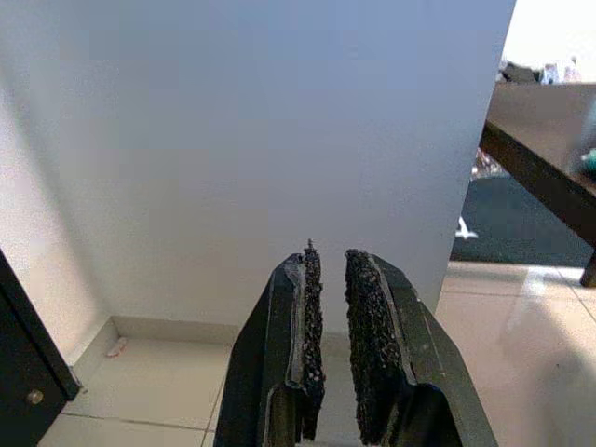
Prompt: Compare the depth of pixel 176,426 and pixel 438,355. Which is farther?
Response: pixel 176,426

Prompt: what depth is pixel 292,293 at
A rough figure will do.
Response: 3 in

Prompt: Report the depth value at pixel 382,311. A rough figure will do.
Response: 3 in

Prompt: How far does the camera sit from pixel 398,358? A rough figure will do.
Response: 3 in

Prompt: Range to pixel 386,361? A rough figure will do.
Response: 3 in

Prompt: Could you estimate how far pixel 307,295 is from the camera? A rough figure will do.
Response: 3 in

